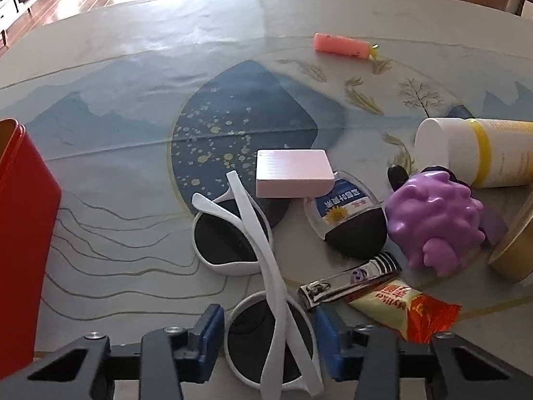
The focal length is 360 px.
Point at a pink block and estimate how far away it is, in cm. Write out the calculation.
Location: (285, 172)
Opposite edges: (256, 173), (333, 173)
Size in the image = 333 - 256 = 77 px
Actual size ≈ 4.0 cm
Depth = focal length * actual size / size in the image = 360 * 4.0 / 77 = 18.7 cm
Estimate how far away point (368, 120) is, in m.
0.245
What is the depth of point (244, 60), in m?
0.291
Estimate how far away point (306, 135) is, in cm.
23.6
